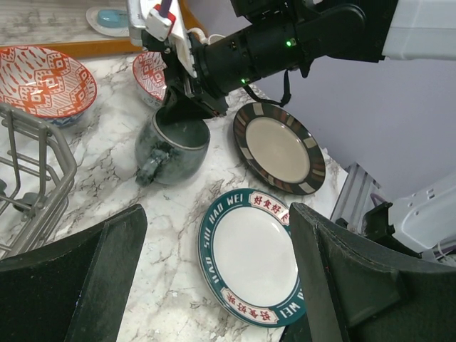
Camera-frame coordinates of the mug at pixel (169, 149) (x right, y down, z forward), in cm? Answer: (-7.4, -3.0, 34.3)
